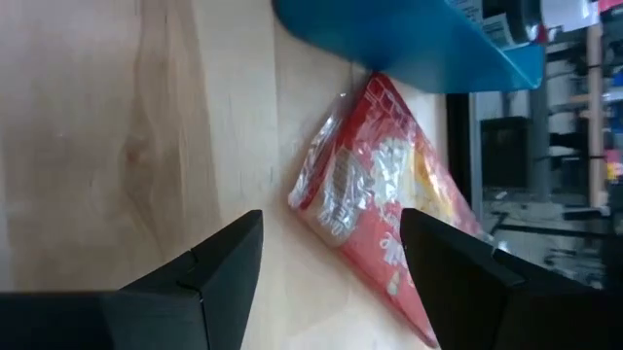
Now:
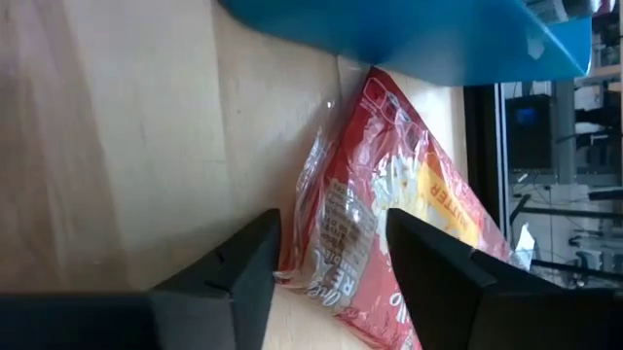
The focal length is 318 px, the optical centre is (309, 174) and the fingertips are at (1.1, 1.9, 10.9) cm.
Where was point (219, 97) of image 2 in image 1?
[275, 84]
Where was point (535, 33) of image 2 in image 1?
[495, 55]
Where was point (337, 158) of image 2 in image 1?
[345, 132]
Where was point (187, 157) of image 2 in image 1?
[255, 125]
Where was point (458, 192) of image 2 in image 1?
[438, 173]
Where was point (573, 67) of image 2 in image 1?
[526, 83]
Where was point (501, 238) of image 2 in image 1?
[473, 218]
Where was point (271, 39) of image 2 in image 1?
[309, 46]
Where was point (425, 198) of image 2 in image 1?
[413, 174]
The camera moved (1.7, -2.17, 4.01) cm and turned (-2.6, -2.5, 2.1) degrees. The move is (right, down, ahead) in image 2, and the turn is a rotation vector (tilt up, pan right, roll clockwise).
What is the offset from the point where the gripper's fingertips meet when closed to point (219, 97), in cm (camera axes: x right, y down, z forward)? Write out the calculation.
Match in image 1: (275, 84)
Lens distortion: small
With the camera's turn undone = (275, 84) rotated by (2.6, 2.5, -2.1) degrees = (285, 70)
Shift in x = 285 - 219 = 66 px
Pixels from centre = 285 - 309 = -24 px
Depth = (focal length × move right - pixels from centre × move ahead) / shift = (318 × 1.7 - (-24) × 4.01) / 66 = (540.6 - (-96.24)) / 66 = 636.84 / 66 = 9.6 cm
Right of the camera = (x - centre x) × depth / focal length = (219 - 309) × 9.6 / 318 = -2.7 cm
Down from the camera = (y - centre y) × depth / focal length = (97 - 174) × 9.6 / 318 = -2.3 cm
From the fingertips = (right, down, depth) - fingertips = (-2.7, -2.3, 9.6) - (1.1, 1.9, 10.9) = (-3.8, -4.2, -1.3) cm
Between the fingers? no
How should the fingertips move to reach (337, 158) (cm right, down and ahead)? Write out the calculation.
Match in image 1: (345, 132)
Lens distortion: small
With the camera's turn undone = (345, 132) rotated by (2.6, 2.5, -2.1) degrees = (358, 115)
Shift in y = 115 - 158 = -43 px
Pixels from centre = 115 - 174 = -59 px
Depth = (focal length × move down - pixels from centre × move ahead) / shift = (318 × (-2.17) - (-59) × 4.01) / (-43) = (-690.06 - (-236.59)) / (-43) = -453.47 / (-43) = 10.5 cm
Right of the camera = (x - centre x) × depth / focal length = (337 - 309) × 10.5 / 318 = 0.9 cm
Down from the camera = (y - centre y) × depth / focal length = (158 - 174) × 10.5 / 318 = -0.5 cm
From the fingertips = (right, down, depth) - fingertips = (0.9, -0.5, 10.5) - (1.1, 1.9, 10.9) = (-0.2, -2.4, -0.4) cm
Between the fingers? no
